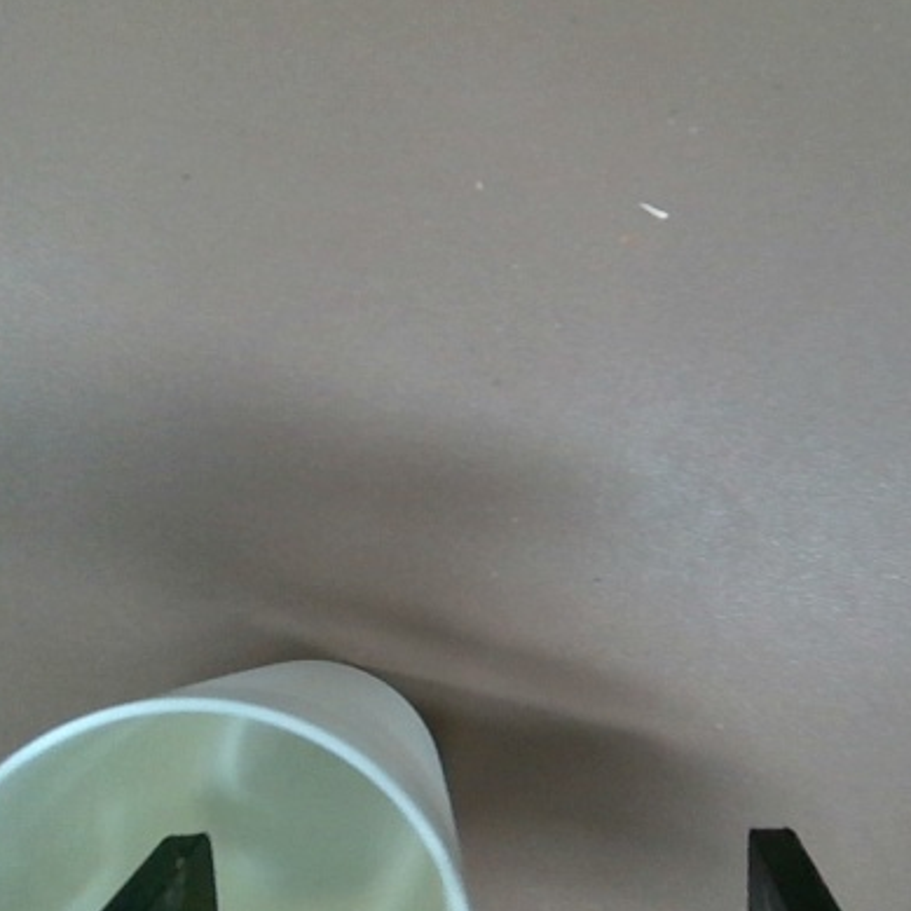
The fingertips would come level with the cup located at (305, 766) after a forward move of 3.7 centimetres.
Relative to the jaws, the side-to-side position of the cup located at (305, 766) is 4.1 centimetres to the left.
